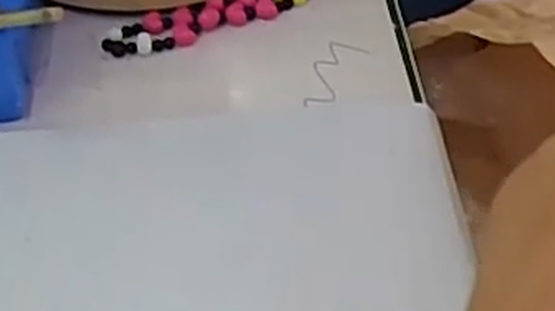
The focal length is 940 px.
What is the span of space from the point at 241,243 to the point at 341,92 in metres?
0.09

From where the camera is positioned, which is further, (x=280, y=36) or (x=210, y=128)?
(x=280, y=36)

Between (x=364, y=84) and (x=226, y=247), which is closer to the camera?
(x=226, y=247)

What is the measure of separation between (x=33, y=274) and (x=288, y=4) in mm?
186

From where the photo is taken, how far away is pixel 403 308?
0.33 m

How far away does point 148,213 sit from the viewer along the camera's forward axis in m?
0.37

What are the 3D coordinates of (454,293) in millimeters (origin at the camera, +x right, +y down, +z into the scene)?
(63, 49, 338)

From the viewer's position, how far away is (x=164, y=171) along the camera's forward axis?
38.3 cm

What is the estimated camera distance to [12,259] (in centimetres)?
35.9

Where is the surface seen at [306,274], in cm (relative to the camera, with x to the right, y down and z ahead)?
(1.1, 4.3, 34.5)

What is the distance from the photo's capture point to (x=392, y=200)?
0.37 m

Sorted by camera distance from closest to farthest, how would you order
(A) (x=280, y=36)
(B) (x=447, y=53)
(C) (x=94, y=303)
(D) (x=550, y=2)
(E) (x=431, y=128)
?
1. (C) (x=94, y=303)
2. (E) (x=431, y=128)
3. (A) (x=280, y=36)
4. (B) (x=447, y=53)
5. (D) (x=550, y=2)

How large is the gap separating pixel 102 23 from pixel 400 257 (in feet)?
0.64

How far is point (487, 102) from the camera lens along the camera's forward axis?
0.92m

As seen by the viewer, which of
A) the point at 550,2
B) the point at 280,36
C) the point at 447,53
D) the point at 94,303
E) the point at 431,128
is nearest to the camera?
the point at 94,303

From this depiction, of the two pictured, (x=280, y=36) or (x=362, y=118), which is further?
(x=280, y=36)

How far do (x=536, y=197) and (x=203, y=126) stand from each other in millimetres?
233

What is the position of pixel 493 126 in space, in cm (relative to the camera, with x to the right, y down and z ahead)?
(21.1, -2.8, 91.6)

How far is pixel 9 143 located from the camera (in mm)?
398

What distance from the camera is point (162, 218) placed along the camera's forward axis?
0.36 m

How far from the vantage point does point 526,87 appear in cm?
89.0

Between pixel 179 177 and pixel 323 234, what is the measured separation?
6.5 cm

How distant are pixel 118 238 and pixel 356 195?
0.09 m
